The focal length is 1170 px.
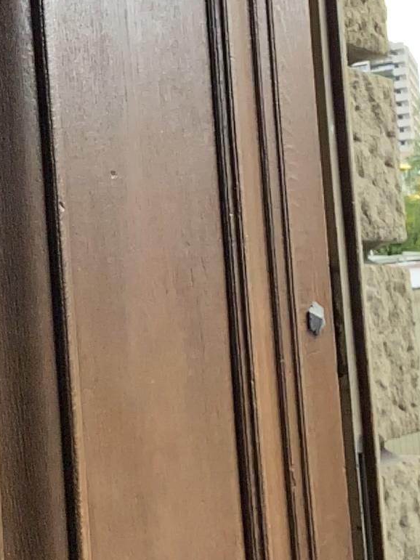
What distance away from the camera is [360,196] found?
120 inches

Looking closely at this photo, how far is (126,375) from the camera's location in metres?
1.73

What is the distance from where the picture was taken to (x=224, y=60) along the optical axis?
2.03 metres

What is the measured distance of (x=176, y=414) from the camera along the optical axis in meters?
1.83

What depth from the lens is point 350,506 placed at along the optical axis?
2248mm

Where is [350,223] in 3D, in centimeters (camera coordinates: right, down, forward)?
(32, -13, 264)

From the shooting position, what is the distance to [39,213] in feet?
5.18

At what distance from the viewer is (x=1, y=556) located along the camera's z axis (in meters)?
1.48

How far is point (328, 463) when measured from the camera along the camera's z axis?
85.7 inches

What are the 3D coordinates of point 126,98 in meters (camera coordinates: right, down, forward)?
(-0.13, -0.28, 1.79)

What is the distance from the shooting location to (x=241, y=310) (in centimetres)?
199
